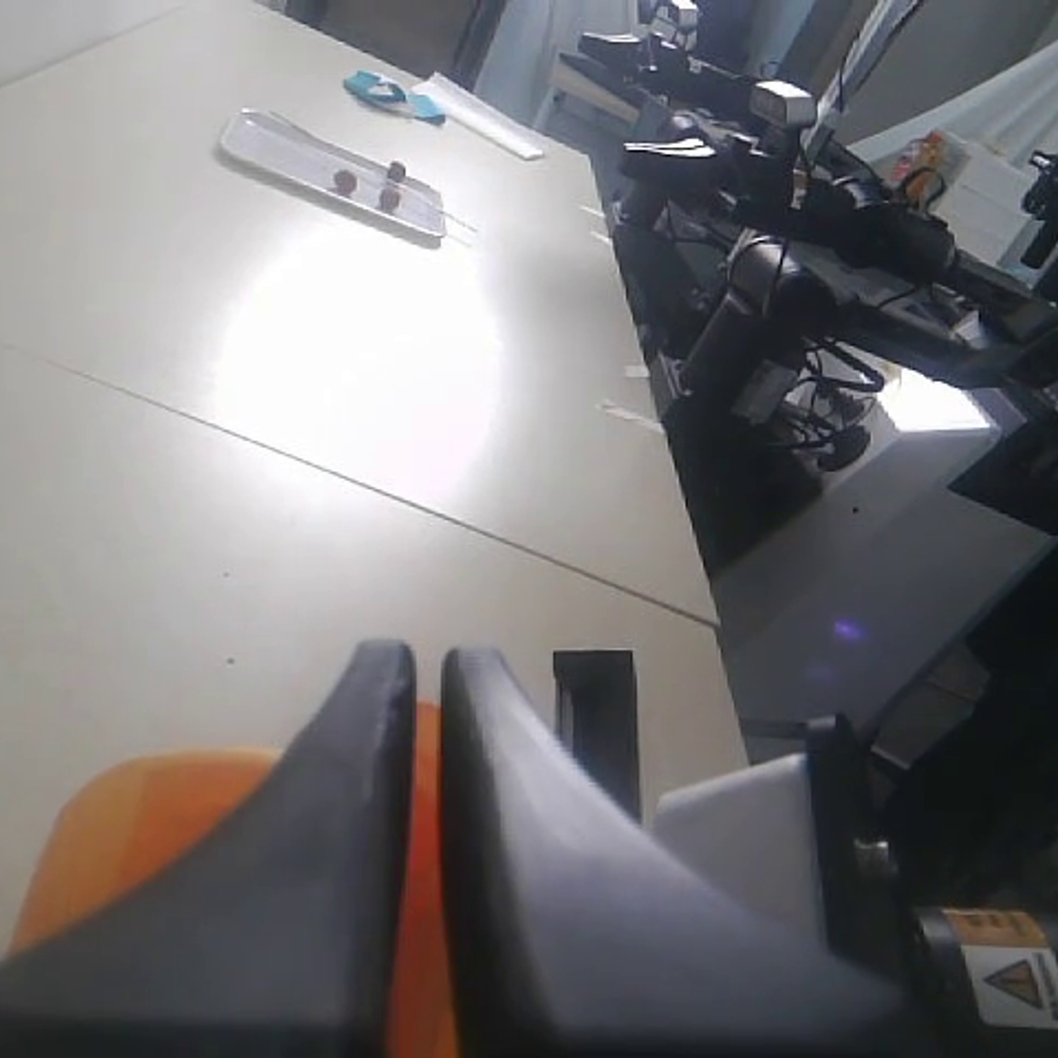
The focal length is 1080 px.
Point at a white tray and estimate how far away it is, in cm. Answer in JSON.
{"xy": [263, 142], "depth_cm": 134.8}
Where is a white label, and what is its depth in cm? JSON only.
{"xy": [1017, 981], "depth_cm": 21.5}
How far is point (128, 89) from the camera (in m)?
1.322
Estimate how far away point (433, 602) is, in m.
0.710
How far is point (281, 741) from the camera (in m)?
0.556
